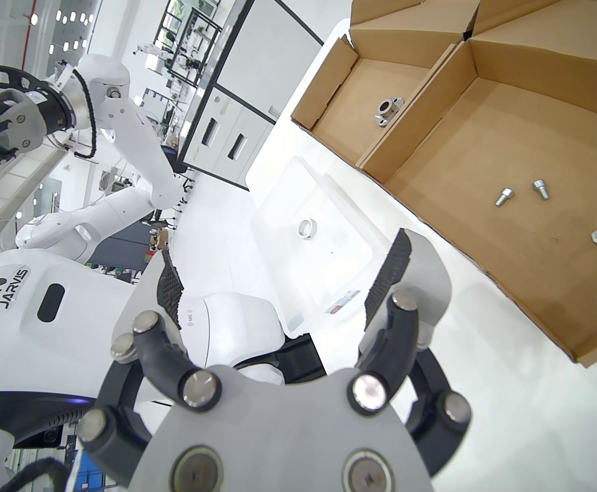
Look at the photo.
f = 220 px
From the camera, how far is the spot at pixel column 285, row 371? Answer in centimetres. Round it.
49 centimetres

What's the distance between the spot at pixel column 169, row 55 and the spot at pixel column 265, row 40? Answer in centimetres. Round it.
276 centimetres

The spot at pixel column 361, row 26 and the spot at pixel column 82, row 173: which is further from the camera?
the spot at pixel column 82, row 173

